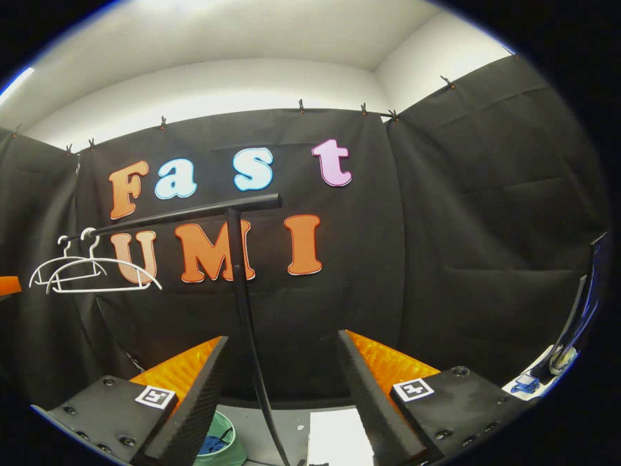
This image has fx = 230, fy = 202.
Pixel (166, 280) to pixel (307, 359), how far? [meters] Close to 0.938 meters.
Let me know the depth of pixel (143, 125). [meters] 1.011 meters, roughly.
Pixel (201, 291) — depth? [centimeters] 102.3 centimeters, roughly.
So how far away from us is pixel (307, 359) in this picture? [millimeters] 1114 millimeters, roughly.
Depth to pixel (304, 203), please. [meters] The camera is 1.126 meters from pixel (304, 203).
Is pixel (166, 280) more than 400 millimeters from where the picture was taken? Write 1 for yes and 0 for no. 1
